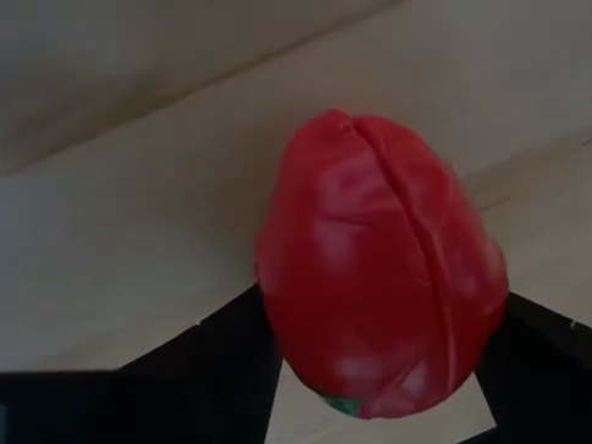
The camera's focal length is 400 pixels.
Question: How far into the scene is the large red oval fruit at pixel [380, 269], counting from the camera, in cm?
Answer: 7.2 cm

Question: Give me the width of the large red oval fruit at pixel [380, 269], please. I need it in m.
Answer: 0.046 m

